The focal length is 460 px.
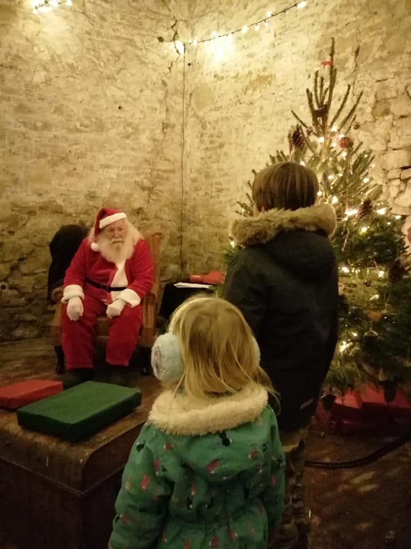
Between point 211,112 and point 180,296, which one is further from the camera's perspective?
point 211,112

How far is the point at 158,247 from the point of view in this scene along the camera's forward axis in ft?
14.4

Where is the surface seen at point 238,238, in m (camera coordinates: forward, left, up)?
(1.66, -0.12, 0.13)

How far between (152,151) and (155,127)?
29 centimetres

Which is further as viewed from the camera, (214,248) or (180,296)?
(214,248)

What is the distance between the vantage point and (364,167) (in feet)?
10.3

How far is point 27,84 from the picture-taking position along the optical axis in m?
4.70

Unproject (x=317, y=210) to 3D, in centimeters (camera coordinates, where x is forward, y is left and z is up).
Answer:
(165, -40, 23)

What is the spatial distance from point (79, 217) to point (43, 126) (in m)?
1.03

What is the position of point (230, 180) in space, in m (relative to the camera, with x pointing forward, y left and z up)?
(5.48, -0.30, 1.11)

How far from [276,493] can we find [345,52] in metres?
4.12

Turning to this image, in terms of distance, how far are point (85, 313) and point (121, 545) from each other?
251 cm

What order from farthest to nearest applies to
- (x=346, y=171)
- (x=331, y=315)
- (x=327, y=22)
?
(x=327, y=22) > (x=346, y=171) > (x=331, y=315)

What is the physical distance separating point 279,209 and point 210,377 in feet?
2.41

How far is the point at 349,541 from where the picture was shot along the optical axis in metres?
2.21

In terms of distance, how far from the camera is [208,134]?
5656mm

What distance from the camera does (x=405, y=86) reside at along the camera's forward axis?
386cm

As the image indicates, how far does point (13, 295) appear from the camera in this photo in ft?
16.1

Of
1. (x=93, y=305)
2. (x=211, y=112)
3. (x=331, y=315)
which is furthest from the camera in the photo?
(x=211, y=112)

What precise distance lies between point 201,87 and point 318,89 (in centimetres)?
168

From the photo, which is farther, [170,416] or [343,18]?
[343,18]

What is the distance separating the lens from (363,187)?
3.19 metres

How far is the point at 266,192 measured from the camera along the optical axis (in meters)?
1.70
